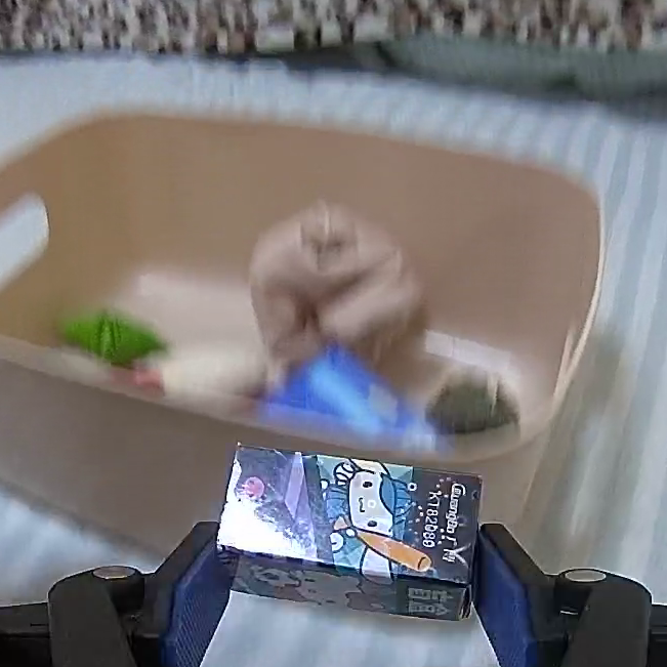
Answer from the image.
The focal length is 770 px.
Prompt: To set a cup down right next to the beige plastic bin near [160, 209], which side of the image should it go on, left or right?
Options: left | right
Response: left

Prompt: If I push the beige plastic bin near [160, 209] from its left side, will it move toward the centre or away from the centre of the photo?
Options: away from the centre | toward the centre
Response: toward the centre

